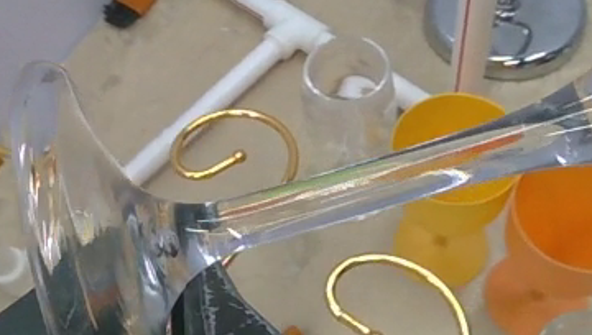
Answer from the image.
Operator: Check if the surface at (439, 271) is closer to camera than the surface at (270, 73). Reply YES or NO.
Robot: YES.
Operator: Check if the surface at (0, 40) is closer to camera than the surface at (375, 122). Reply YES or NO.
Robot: NO.
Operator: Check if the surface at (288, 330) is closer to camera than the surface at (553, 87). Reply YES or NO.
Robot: YES.
